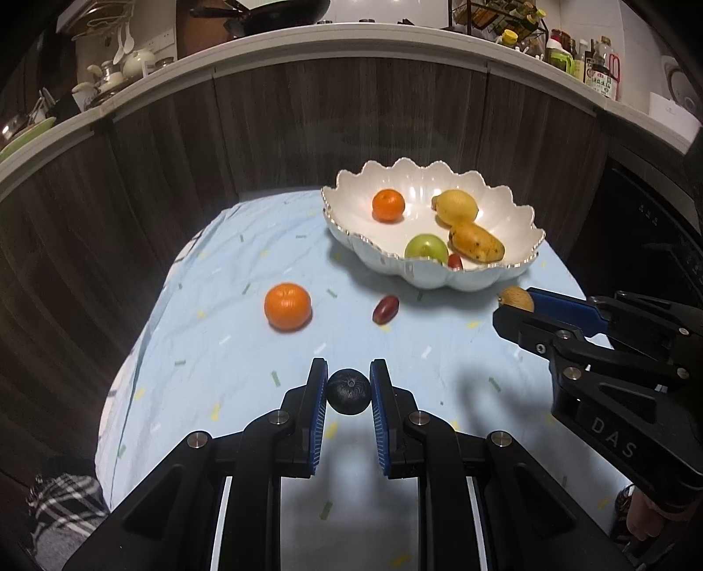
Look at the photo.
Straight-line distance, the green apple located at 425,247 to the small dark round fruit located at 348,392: 200 mm.
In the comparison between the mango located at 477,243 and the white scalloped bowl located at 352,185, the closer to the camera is the mango.
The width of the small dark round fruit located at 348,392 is 20 mm.
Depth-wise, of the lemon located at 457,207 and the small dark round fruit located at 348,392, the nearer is the small dark round fruit.
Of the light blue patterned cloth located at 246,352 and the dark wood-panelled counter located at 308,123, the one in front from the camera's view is the light blue patterned cloth.
